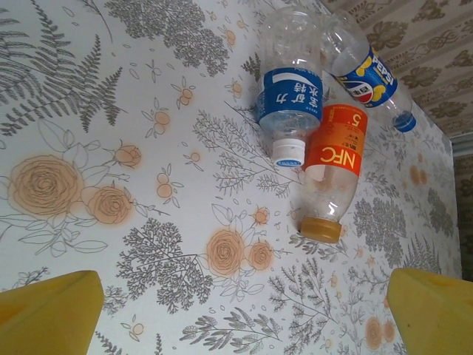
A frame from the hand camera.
Which way would a fan aimed from the dark blue label at (361, 70) at the white cap at (288, 151) push the air, left or right as seen by the camera?
A. left
B. right
A

Which half of a mirrored copy of this photo contains the dark blue label at (361, 70), left or right?
A. left
B. right
A

Suppose the gold cap at (321, 230) gets bumped leftward in the photo. Does that move it toward the centre?
A. yes
B. no
A

Which way, left or right, should a helper shove the white cap at (288, 151), as seen by the camera, so the gap between it and the gripper shrinks?
A. left
B. right
A

